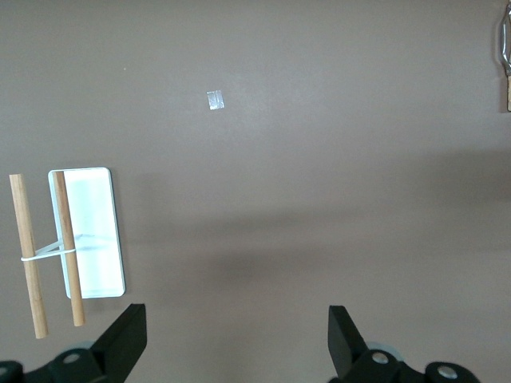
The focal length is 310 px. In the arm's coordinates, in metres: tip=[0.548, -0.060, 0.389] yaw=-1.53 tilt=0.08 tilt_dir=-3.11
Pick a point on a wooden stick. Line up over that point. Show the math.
Wooden stick: at (18, 187)
Going straight down, the gripper lands at: (252, 192)
Gap right in the image ~ -0.313 m
Gap up in the image ~ 0.035 m
Image right, in the arm's axes = (cos(yaw), sin(yaw)) = (cos(-1.53), sin(-1.53)) = (0.041, -0.999)
Image up, in the arm's axes = (-sin(yaw), cos(yaw)) = (0.999, 0.041)
Move = gap right * image right + gap up * image up = -0.313 * (0.041, -0.999) + 0.035 * (0.999, 0.041) = (0.022, 0.314) m
New position = tip + move = (0.548, -0.060) + (0.022, 0.314) = (0.570, 0.254) m
Distance to move = sqrt(0.022**2 + 0.314**2) = 0.315 m
Lined up before the move (within 0.02 m)? 0.315 >= 0.02, so no
